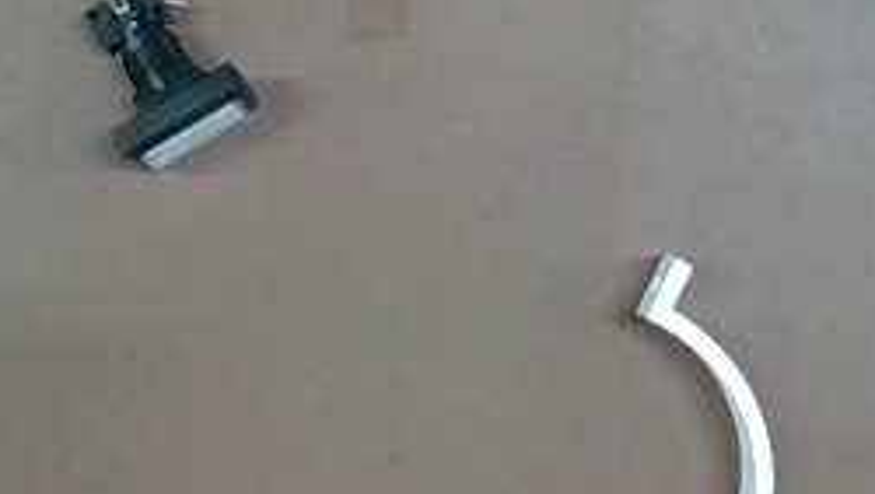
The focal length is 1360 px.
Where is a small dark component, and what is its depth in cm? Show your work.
Position in the image: (187, 106)
Edges: (88, 16), (207, 140)
Apparent size = √((207 - 88)² + (140 - 16)²) = 172 px
Actual size ≈ 6.4 cm
Depth = focal length × actual size / apparent size = 1360 × 6.4 / 172 = 50.6 cm
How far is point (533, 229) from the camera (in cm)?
52.0
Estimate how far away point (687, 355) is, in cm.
52.9
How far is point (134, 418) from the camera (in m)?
0.53
